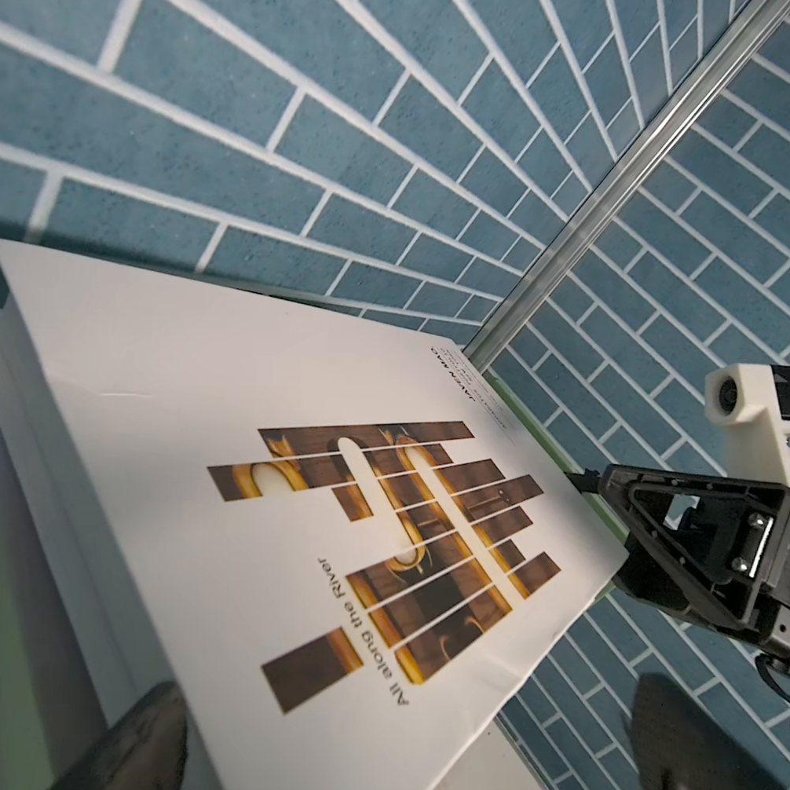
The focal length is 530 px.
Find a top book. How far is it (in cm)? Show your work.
Pixel: (330, 545)
Endpoints: (1, 267), (486, 724)
Apparent size = sqrt((486 - 1)^2 + (724 - 267)^2) = 666 px
Physical size ≈ 18.8 cm
Distance from the camera = focal length * physical size / apparent size = 530 * 18.8 / 666 = 15.0 cm
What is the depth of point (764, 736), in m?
0.613
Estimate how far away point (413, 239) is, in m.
0.463
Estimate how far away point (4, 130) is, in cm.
20.8
